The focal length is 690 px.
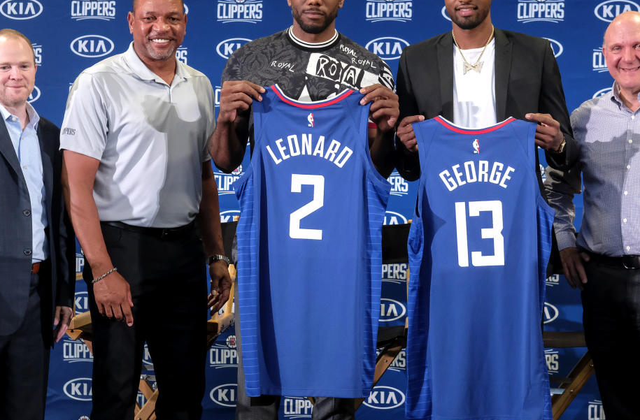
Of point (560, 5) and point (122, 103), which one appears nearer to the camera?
point (122, 103)

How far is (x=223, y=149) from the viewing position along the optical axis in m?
2.52

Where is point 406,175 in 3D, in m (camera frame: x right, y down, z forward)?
(0.35, -0.14, 2.74)

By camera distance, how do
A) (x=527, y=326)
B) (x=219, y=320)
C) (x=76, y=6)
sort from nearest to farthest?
(x=527, y=326)
(x=219, y=320)
(x=76, y=6)

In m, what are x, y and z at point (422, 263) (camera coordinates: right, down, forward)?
(0.37, 0.19, 2.48)

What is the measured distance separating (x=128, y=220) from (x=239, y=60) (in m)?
0.76

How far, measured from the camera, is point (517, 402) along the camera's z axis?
241cm

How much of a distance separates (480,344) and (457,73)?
105 centimetres

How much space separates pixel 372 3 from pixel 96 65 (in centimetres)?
201

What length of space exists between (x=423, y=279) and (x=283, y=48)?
3.30 ft

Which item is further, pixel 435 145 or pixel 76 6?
pixel 76 6

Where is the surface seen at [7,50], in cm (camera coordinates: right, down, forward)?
(-121, -62, 270)

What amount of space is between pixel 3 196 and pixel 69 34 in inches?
81.8

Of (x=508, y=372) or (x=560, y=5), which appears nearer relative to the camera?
(x=508, y=372)

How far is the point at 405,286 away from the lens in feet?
13.8

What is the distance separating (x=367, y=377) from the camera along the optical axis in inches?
95.0

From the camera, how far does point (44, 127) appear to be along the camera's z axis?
2.83 meters

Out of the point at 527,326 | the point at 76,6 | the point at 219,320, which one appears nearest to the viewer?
the point at 527,326

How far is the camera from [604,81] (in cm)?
415

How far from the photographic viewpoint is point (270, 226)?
2436 mm

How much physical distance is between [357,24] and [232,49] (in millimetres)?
795

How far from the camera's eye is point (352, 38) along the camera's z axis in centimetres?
427

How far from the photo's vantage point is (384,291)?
427cm
